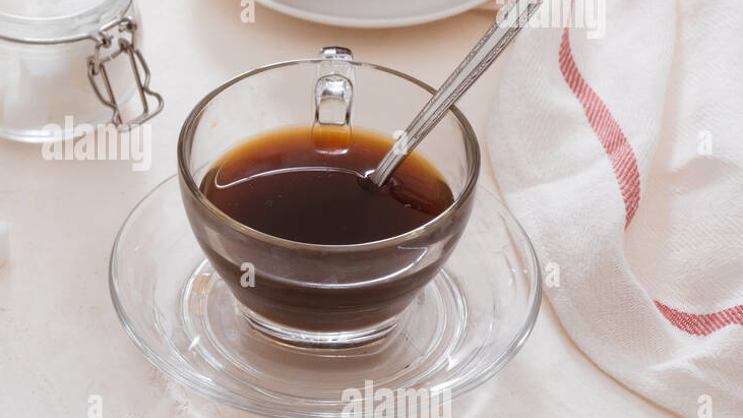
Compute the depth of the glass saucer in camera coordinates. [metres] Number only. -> 0.614
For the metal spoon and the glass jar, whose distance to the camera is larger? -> glass jar
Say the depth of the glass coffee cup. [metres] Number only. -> 0.586
